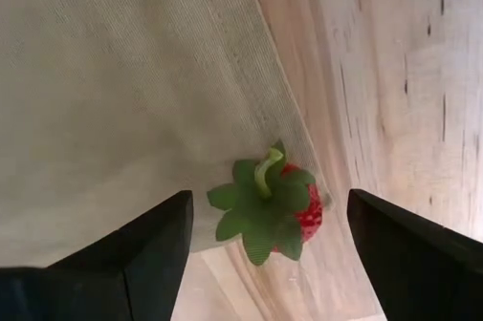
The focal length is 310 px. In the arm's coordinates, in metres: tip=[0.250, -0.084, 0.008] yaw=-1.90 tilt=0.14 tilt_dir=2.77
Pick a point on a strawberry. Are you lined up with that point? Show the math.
Strawberry: at (274, 206)
Going straight down, the gripper lands at: (271, 187)
Gap right in the image ≈ 0.000 m
Gap up in the image ≈ -0.007 m
Image right, in the arm's axes = (cos(yaw), sin(yaw)) = (cos(-1.90), sin(-1.90)) = (-0.323, -0.946)
Image up, in the arm's axes = (-sin(yaw), cos(yaw)) = (0.946, -0.323)
Move = gap right × image right + gap up × image up = 0.000 × (-0.323, -0.946) + (-0.007) × (0.946, -0.323) = (-0.007, 0.002) m
Goal = tip + move = (0.250, -0.084) + (-0.007, 0.002) = (0.243, -0.082) m
Distance to move = √((-0.007)² + 0.002²) = 0.007 m
Lined up (within 0.02 m)? 0.007 < 0.02, so yes
